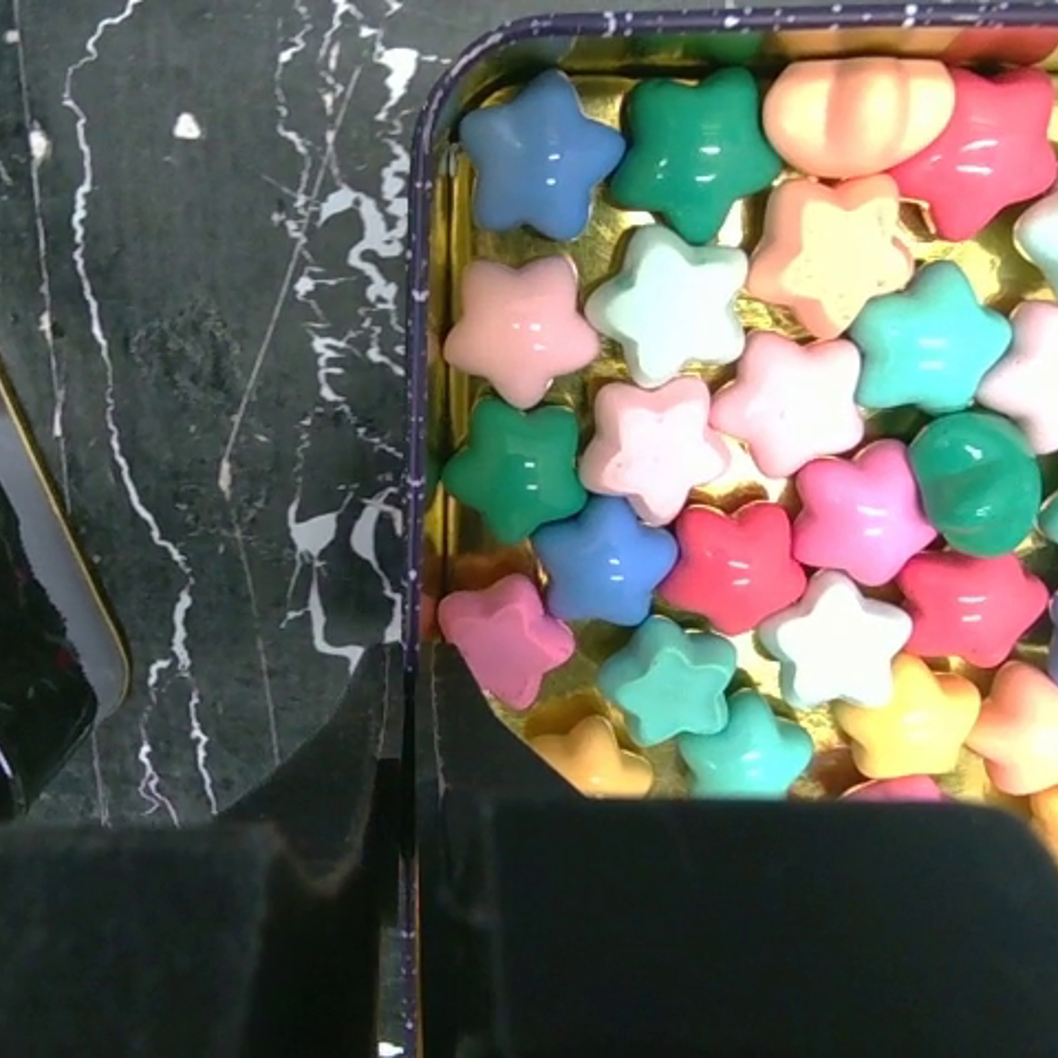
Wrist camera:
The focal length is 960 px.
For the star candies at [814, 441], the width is 2 cm.
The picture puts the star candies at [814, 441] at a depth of 15 cm.
